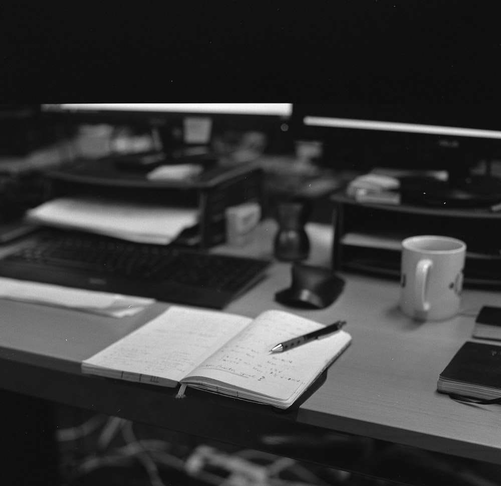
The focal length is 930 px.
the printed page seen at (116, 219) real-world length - 1 ft
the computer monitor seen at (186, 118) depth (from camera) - 5 ft
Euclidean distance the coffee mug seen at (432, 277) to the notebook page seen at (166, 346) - 1 ft
